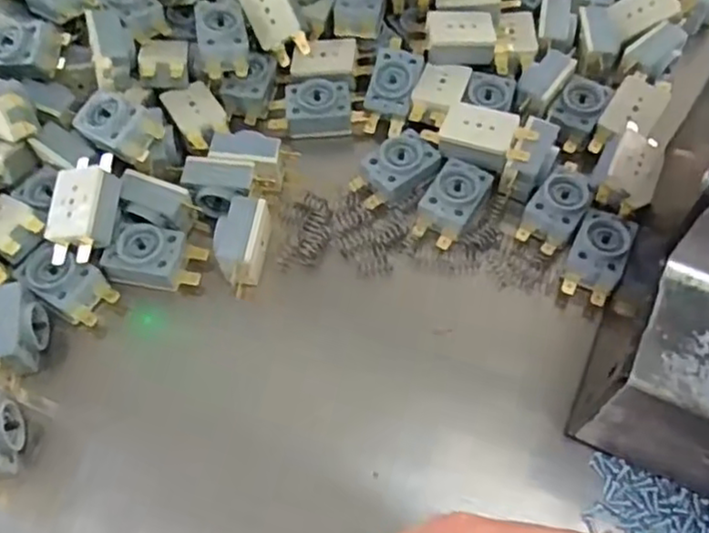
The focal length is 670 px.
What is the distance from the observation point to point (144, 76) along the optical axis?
0.373 m

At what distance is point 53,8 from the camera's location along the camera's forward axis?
1.261 feet

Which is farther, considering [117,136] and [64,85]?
[64,85]

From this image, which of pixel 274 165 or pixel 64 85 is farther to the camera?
pixel 64 85

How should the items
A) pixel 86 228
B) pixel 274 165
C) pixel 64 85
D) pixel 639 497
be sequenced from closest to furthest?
pixel 639 497, pixel 86 228, pixel 274 165, pixel 64 85

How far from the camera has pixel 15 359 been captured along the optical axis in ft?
1.006

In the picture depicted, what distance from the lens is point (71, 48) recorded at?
401mm

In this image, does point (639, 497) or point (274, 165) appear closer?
point (639, 497)

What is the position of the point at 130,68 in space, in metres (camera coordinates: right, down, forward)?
(-0.124, -0.109, 0.372)

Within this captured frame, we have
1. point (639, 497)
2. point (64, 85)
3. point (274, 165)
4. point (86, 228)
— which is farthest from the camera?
point (64, 85)

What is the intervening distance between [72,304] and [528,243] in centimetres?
23.0

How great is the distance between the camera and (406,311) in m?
0.350

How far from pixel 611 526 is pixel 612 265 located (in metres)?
0.120

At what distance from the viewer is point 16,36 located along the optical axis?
371 millimetres

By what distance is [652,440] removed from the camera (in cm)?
26.2

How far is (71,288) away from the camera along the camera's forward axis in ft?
1.061

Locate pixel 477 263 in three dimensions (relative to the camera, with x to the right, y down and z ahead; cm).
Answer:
(6.5, -0.2, 35.1)

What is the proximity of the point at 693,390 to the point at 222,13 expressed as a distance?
30.6 centimetres

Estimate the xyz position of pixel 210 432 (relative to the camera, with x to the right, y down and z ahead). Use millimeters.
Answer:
(-69, 79, 320)

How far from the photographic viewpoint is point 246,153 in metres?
0.358

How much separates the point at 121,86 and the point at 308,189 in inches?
4.76

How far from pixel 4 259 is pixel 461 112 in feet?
0.798

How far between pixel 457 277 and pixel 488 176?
0.056 meters
